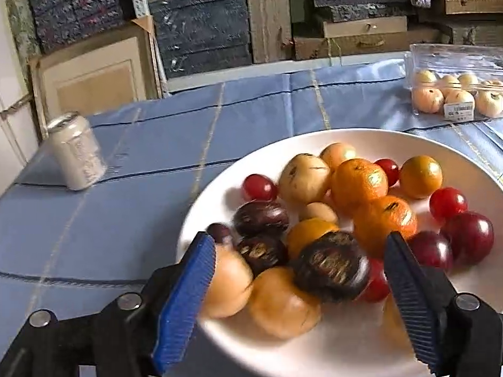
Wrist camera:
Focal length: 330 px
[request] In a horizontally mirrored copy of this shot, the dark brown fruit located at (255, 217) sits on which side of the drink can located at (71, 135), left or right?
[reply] left
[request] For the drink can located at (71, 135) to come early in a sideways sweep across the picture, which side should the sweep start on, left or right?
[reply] left
